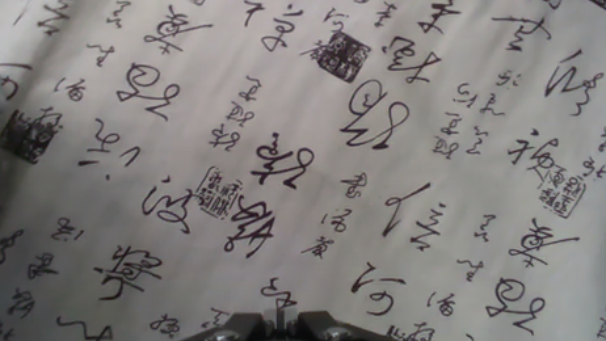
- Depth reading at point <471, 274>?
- 43.7 centimetres
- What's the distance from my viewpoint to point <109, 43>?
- 42.4 centimetres
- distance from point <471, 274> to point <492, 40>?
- 17.4 centimetres
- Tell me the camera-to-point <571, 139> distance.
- 44.3 centimetres
